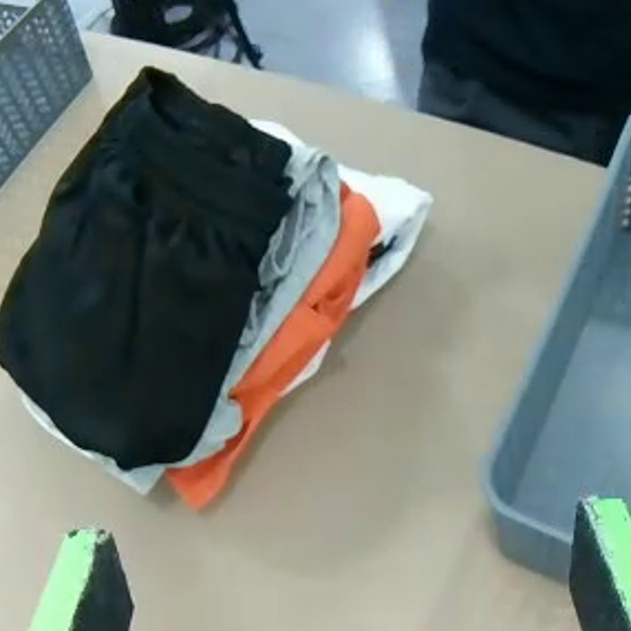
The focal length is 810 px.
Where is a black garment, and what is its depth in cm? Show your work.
Location: (126, 303)
Opposite edges: (69, 437), (225, 108)
Apparent size = √((225 − 69)² + (437 − 108)²) = 364 px
Actual size ≈ 22.4 cm
Distance from the camera = focal length × actual size / apparent size = 810 × 22.4 / 364 = 49.8 cm
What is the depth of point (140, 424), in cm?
45.1
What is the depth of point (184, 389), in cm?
45.8
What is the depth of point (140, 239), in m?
0.465
